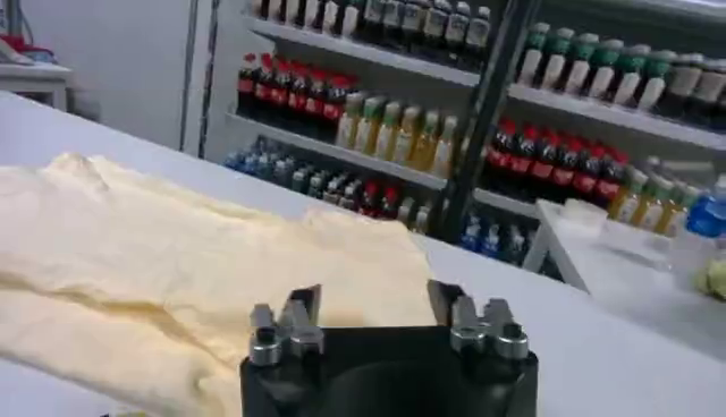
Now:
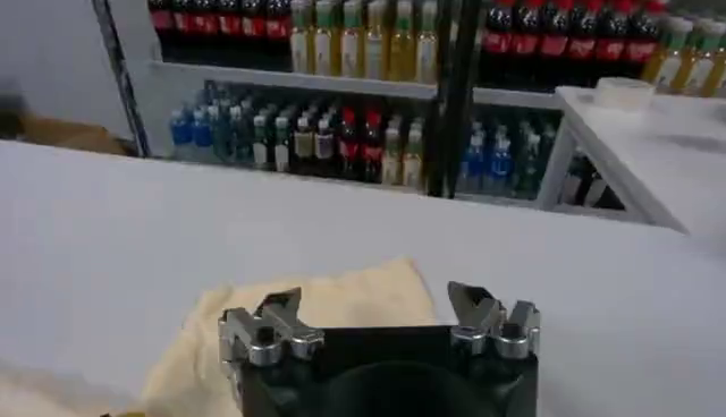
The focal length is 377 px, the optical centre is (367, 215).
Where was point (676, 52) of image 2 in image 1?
[635, 196]
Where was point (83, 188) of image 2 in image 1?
[205, 181]
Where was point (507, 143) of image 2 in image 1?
[497, 238]
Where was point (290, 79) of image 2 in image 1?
[331, 150]
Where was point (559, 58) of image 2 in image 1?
[545, 180]
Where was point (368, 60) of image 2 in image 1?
[396, 149]
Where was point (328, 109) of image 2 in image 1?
[355, 180]
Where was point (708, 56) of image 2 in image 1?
[659, 203]
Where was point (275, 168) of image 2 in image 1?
hidden
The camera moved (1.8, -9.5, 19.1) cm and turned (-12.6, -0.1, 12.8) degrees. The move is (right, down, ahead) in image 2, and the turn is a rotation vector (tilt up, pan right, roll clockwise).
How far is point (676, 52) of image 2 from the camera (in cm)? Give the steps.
Match in image 1: (635, 196)
Lens distortion: small
Corrected for the turn = (635, 196) rotated by (12.6, 0.1, -12.8) degrees = (630, 48)
Shift in x = 630 - 676 = -46 px
Pixels from centre = 630 - 367 = 263 px
Depth = (focal length * move right - pixels from centre * move ahead) / shift = (377 * 1.8 - 263 * 19.1) / (-46) = (678.6 - 5023.3) / (-46) = -4344.7 / (-46) = 94.5 cm
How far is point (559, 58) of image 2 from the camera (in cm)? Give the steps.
Match in image 1: (545, 180)
Lens distortion: small
Corrected for the turn = (545, 180) rotated by (12.6, 0.1, -12.8) degrees = (534, 52)
Shift in x = 534 - 559 = -25 px
Pixels from centre = 534 - 367 = 167 px
Depth = (focal length * move right - pixels from centre * move ahead) / shift = (377 * 1.8 - 167 * 19.1) / (-25) = (678.6 - 3189.7) / (-25) = -2511.1 / (-25) = 100.4 cm
